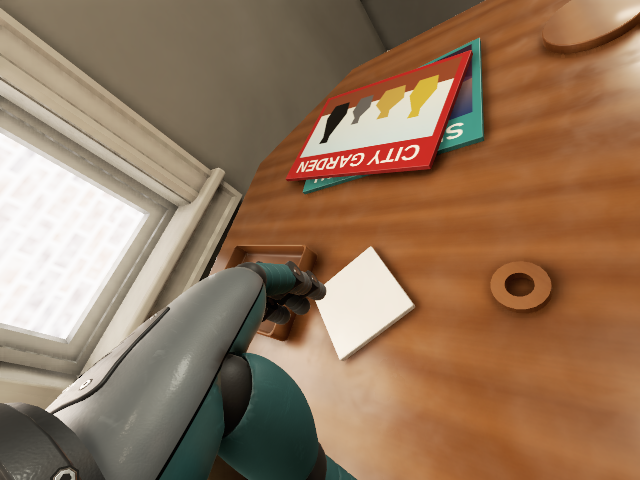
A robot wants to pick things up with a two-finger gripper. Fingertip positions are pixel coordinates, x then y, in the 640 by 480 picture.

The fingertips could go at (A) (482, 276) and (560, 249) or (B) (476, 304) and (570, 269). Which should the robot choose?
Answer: B

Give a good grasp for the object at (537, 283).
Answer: [[481, 298], [564, 276]]

